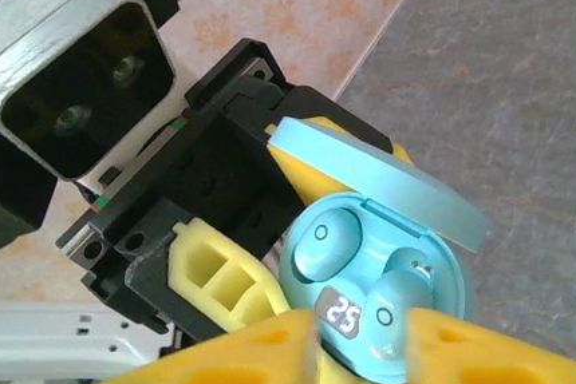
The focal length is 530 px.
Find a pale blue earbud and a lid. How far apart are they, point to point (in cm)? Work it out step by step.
Pale blue earbud: pixel (331, 241), depth ≈ 14.2 cm
Lid: pixel (381, 177), depth ≈ 12.6 cm
Offset across the image ≈ 2.3 cm
Depth offset = 14.2 − 12.6 = 1.6 cm
Total distance = √(offset across the image² + depth offset²) = √(2.3² + 1.6²) = 2.8 cm
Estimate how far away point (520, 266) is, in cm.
41.0
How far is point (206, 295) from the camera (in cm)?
14.5
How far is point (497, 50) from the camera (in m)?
0.541
